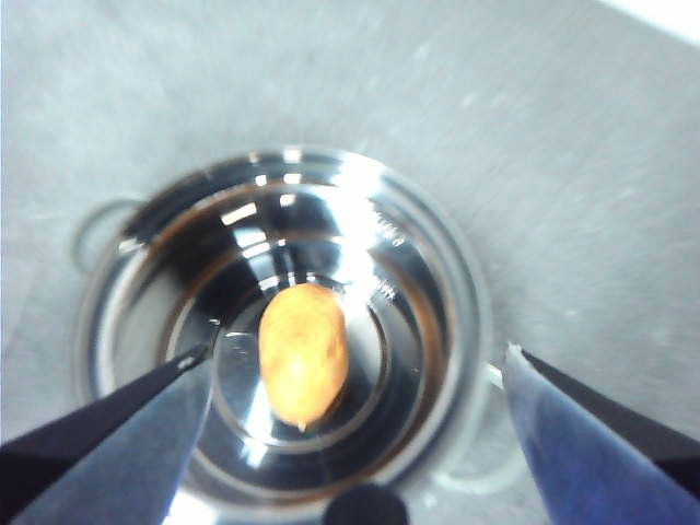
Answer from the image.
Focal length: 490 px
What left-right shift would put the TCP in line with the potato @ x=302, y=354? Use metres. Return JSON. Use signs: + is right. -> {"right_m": -0.034}
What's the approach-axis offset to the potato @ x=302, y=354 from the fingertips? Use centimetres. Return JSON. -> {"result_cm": 14.3}
